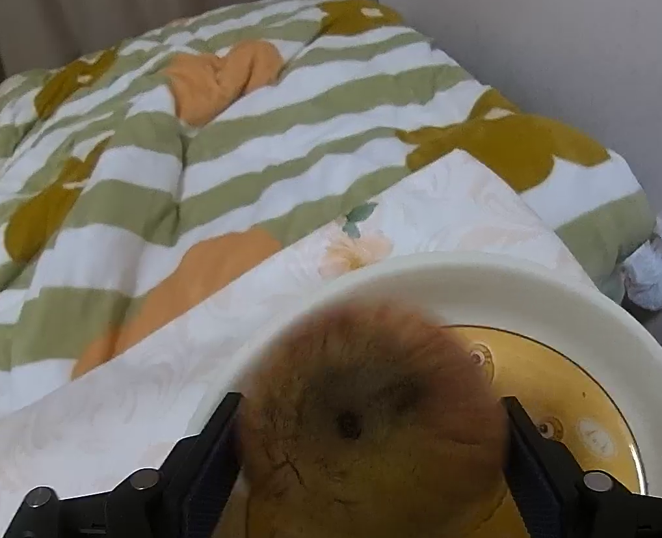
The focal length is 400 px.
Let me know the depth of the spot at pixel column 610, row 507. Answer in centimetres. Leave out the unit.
5.3

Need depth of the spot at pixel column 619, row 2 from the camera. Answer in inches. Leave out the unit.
15.2

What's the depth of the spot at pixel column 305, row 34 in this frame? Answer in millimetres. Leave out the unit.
678

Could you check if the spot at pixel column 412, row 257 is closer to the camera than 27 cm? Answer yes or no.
yes

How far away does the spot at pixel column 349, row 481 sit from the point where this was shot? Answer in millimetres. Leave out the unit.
72

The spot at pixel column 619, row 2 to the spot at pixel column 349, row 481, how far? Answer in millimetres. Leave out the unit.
694

